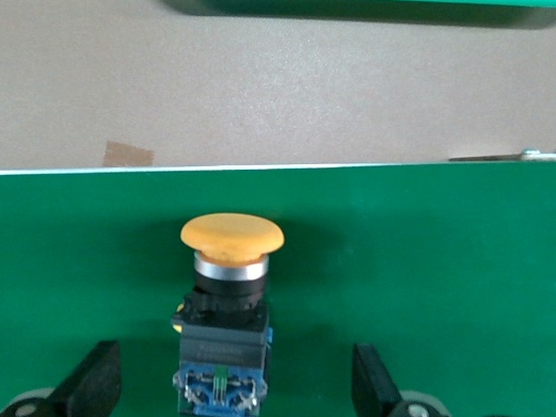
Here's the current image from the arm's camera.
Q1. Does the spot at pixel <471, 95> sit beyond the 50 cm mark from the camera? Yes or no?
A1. No.

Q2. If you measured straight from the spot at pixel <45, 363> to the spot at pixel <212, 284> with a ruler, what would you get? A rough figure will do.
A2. About 10 cm.

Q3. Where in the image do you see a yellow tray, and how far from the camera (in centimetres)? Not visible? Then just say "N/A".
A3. N/A

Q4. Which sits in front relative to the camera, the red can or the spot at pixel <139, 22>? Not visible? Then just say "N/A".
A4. N/A

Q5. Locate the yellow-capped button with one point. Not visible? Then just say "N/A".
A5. <227, 301>

